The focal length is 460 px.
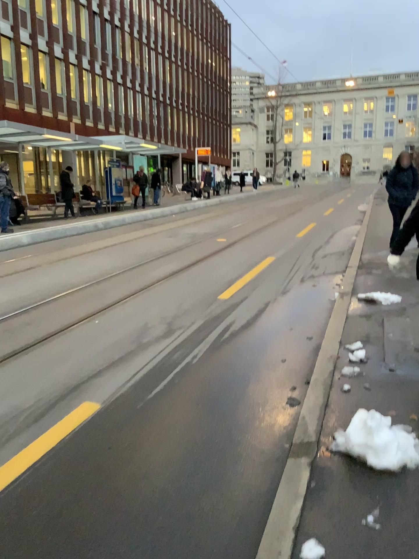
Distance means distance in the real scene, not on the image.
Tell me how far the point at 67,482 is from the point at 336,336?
8.71 ft

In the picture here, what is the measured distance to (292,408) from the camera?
304 centimetres

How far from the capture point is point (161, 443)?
2729mm

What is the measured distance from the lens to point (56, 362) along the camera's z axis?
4035 millimetres

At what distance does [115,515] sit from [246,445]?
84 centimetres

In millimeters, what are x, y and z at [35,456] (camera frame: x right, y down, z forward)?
(-981, 1033, 2623)

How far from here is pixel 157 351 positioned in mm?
4230

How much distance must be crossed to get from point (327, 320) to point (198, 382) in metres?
1.82

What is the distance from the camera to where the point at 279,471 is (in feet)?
7.88

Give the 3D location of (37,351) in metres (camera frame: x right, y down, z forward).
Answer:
(-1.60, 0.73, 4.33)

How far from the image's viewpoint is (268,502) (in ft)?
7.19

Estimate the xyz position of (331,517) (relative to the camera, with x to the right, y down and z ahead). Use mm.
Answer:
(523, 1036, 1973)

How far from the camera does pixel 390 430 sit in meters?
2.40

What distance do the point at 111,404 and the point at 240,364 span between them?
1.12 m

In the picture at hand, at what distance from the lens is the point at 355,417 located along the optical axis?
2510 millimetres

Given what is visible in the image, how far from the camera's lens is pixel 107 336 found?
474cm

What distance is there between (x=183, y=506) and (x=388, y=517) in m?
0.91
